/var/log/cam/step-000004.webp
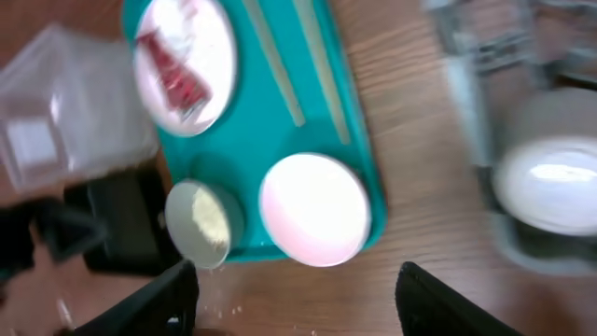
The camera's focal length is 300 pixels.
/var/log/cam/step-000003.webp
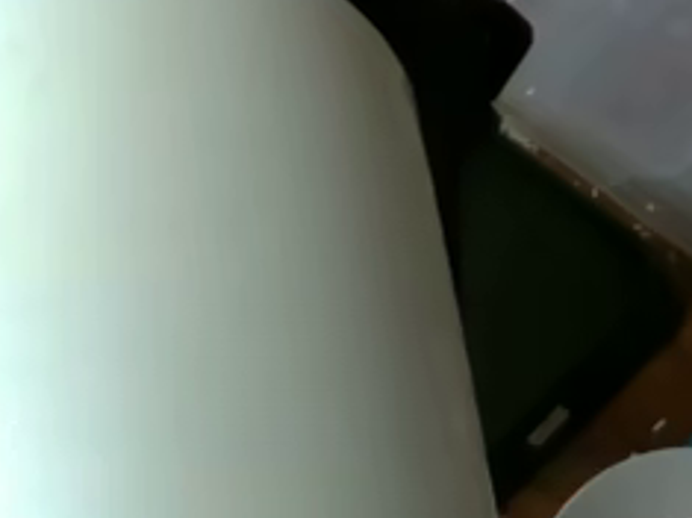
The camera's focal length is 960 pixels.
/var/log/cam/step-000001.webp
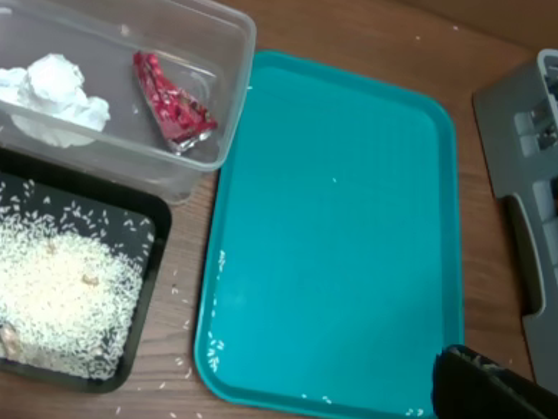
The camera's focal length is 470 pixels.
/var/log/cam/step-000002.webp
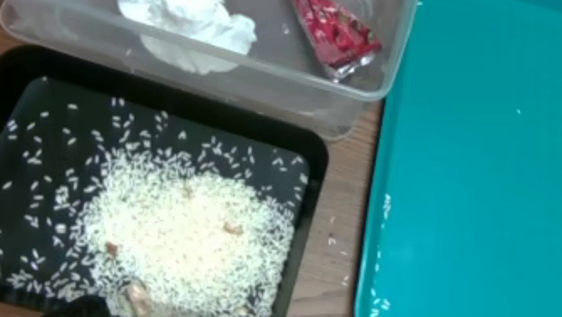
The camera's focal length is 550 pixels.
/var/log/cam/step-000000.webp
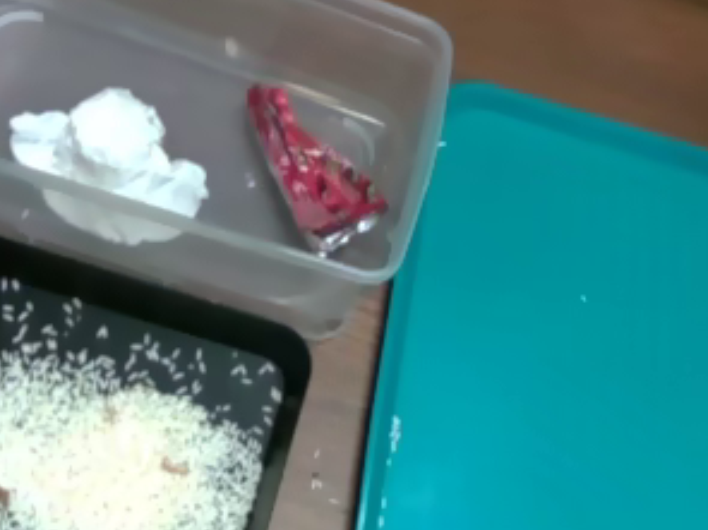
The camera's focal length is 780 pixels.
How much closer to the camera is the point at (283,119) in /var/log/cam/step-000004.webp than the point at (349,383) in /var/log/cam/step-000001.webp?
0.147 m

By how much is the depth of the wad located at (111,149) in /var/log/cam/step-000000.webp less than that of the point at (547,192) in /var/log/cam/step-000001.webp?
0.126 m

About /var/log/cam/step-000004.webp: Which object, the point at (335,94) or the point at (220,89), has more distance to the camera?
the point at (220,89)

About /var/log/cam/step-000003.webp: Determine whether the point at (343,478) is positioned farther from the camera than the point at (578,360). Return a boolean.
false

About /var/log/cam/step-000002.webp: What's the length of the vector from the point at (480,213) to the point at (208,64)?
0.277 m

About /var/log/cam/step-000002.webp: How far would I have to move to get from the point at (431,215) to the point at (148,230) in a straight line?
0.242 m

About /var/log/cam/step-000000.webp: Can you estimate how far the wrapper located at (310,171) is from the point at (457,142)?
0.126 m

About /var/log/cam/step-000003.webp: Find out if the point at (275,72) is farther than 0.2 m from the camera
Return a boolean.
false

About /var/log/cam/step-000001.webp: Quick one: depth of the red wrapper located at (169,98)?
0.499 m

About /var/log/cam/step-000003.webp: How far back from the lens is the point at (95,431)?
0.072 m

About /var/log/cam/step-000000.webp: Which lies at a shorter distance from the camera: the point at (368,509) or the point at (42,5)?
the point at (368,509)

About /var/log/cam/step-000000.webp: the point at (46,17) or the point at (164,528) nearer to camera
the point at (164,528)

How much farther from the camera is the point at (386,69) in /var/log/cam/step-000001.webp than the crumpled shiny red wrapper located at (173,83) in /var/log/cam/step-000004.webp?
0.258 m

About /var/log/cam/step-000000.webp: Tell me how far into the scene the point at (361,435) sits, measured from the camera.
0.481 m

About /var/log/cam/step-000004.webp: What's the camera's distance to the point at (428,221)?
0.300 m

